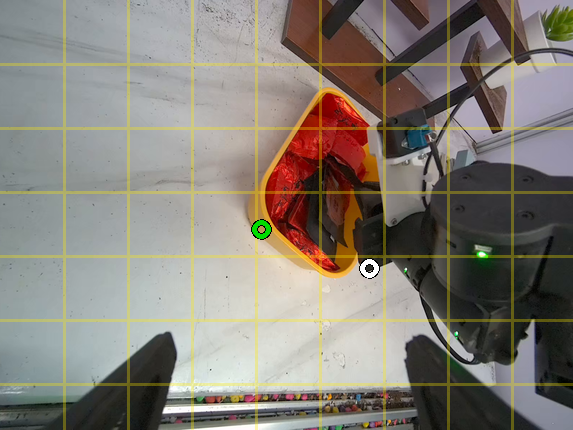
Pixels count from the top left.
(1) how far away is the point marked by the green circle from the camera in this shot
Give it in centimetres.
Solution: The depth is 28.5 centimeters.
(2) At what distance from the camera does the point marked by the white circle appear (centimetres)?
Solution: Roughly 26.0 centimeters.
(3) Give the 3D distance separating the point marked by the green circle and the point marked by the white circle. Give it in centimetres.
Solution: My estimate is 12.7 centimeters.
